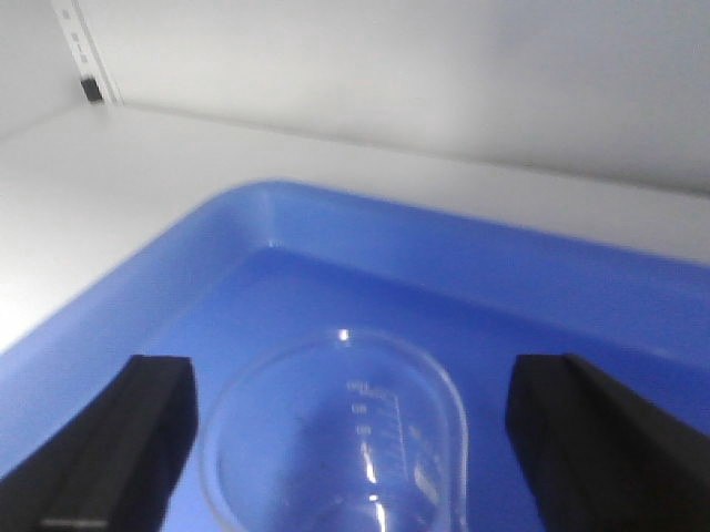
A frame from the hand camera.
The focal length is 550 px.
How far back from the point at (546, 406) is the point at (695, 141) along the optical axis? Report lengths in centimeters.
20.0 cm.
How far back from the point at (284, 399) is the point at (398, 256) along the optical axis? Report lengths in centimeters.
4.7 cm.
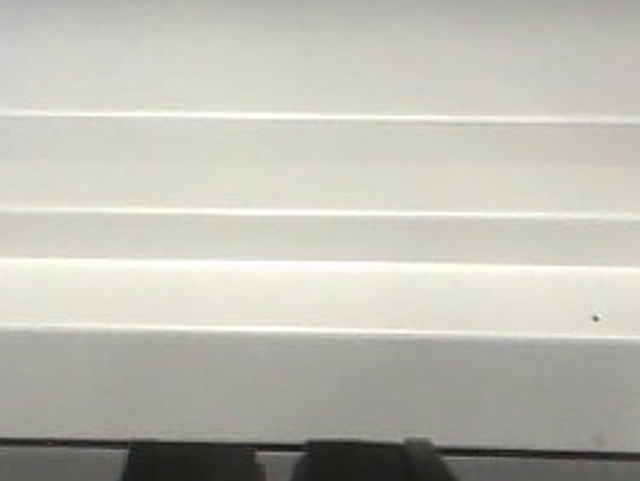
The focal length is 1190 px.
How far back from the point at (51, 378) is the point at (588, 73) along the optical axis? Report lengths in centimeters.
9.3 cm.
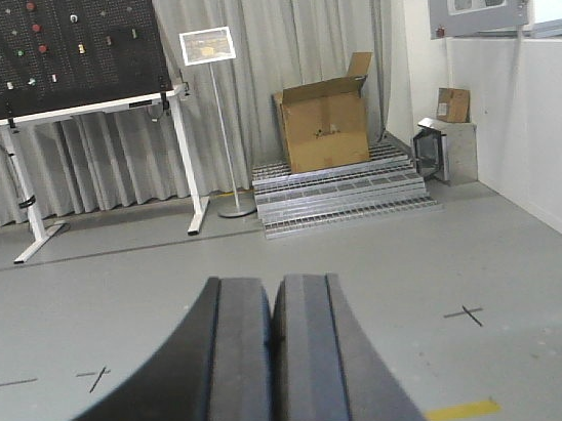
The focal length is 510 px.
How far back from the point at (106, 328) is the point at (161, 60) along the optical axis? Report lengths in centimeters.
58.1 cm.
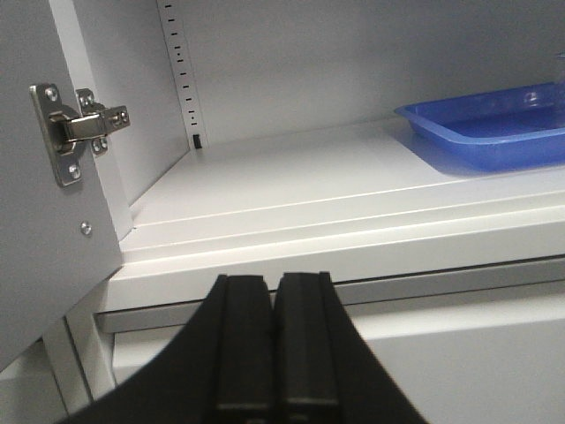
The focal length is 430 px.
How far back from the point at (271, 400) is the point at (335, 249) along the optical axis? Report lengths in centimeters.
20.9 cm.
